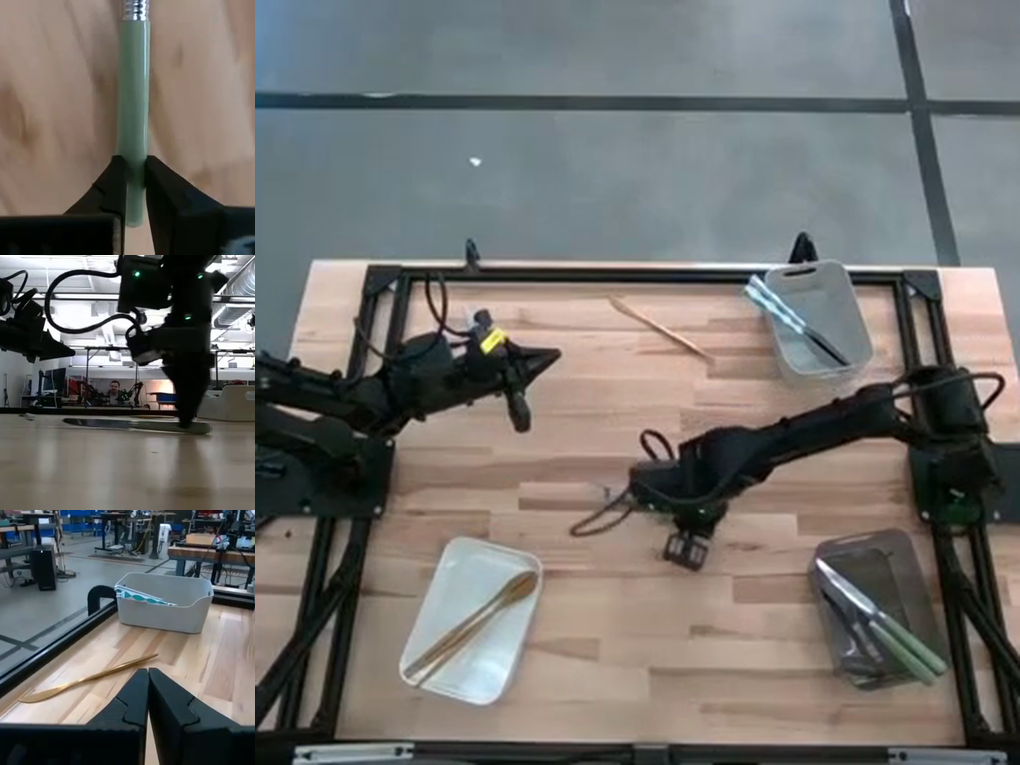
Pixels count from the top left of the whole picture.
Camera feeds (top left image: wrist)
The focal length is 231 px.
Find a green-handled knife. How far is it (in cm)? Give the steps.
Position in the image: (134, 92)
Opposite edges: (118, 113), (148, 113)
Size in the image = 148 − 118 = 30 px
Real size ≈ 1.1 cm
Depth = focal length × real size / size in the image = 231 × 1.1 / 30 = 8.5 cm
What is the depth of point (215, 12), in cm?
7.4
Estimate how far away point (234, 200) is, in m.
0.100
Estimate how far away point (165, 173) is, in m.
0.085
